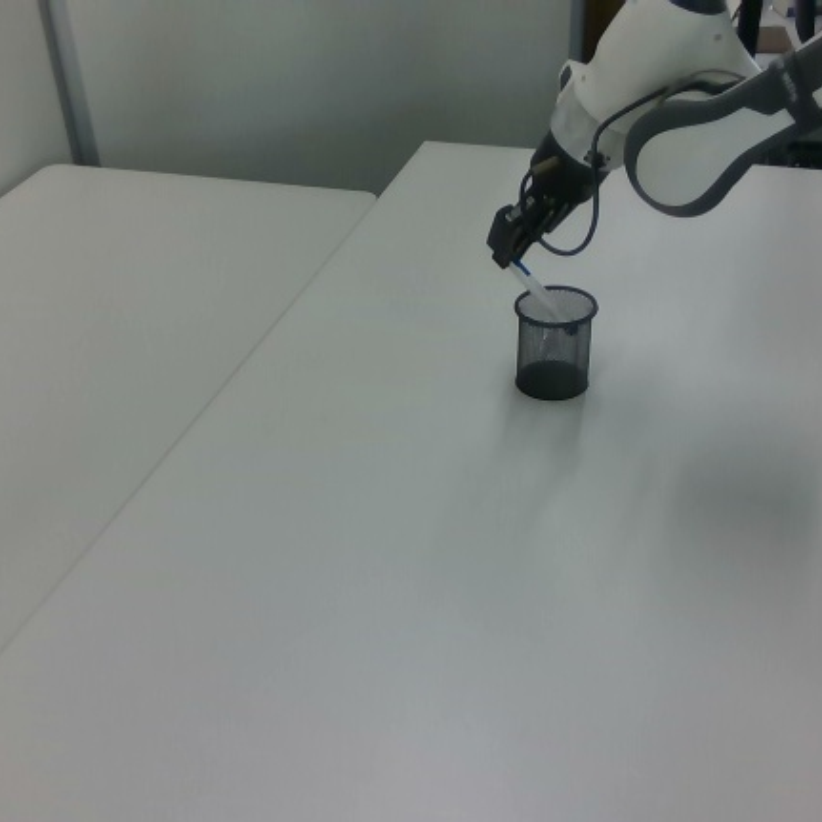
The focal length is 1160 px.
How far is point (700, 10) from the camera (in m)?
1.01
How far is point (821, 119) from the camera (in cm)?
93.0
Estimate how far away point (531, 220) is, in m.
1.22
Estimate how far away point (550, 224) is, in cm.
125.1
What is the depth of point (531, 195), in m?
1.20
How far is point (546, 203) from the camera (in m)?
1.20
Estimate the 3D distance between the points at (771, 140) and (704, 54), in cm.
13.0
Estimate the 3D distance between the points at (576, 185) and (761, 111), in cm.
24.7
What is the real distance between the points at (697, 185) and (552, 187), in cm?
20.7
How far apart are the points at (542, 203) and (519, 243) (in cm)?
6.6
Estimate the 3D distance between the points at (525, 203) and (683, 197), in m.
0.23
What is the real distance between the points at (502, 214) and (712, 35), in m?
0.27
